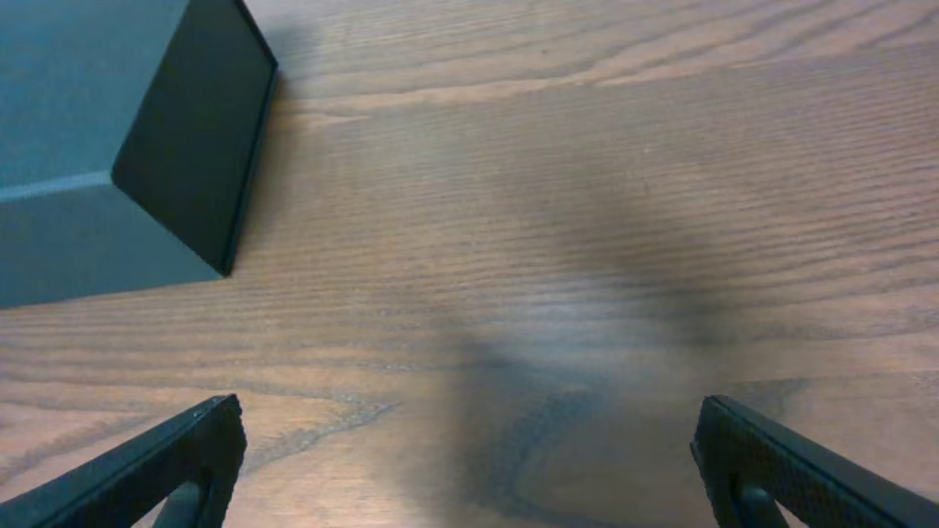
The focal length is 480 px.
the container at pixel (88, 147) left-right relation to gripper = Left
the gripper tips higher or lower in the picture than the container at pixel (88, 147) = Lower
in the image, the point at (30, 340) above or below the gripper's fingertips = Above
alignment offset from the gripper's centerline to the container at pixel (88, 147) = Left: 156 mm; up: 34 mm
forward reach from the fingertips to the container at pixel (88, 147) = 123 mm
